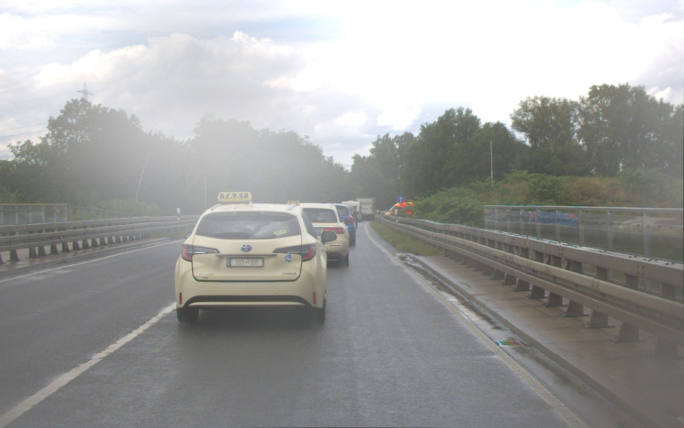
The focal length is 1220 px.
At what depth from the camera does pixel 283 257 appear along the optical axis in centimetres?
1346

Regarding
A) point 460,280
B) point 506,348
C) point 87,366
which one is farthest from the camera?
point 460,280

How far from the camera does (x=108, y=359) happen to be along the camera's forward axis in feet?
37.3

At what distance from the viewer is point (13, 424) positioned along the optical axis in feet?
26.5

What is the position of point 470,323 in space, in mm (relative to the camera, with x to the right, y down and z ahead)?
(1572, 1360, 14670)

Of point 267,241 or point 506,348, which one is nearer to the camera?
point 506,348

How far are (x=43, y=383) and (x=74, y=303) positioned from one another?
760 centimetres

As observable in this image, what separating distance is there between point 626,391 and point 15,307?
9.93 meters

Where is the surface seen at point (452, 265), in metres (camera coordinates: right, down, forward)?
(2.47, 1.21, 26.76)

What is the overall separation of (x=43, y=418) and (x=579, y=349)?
5.33m

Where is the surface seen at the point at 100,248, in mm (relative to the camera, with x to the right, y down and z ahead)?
(-6748, 1098, 34413)

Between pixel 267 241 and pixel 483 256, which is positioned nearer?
pixel 267 241

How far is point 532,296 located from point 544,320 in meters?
3.24

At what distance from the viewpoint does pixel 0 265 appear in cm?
2569

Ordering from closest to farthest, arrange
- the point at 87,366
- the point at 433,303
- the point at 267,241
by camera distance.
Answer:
the point at 87,366 < the point at 267,241 < the point at 433,303

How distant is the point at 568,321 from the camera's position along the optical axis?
557 inches

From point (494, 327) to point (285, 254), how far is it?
2.78 metres

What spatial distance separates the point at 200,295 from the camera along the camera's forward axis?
44.2 feet

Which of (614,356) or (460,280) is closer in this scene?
(614,356)

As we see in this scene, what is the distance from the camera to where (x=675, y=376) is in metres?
9.72

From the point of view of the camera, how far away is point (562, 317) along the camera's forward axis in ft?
48.1

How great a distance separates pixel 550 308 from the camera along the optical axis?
1577cm

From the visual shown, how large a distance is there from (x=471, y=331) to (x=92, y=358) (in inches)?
178
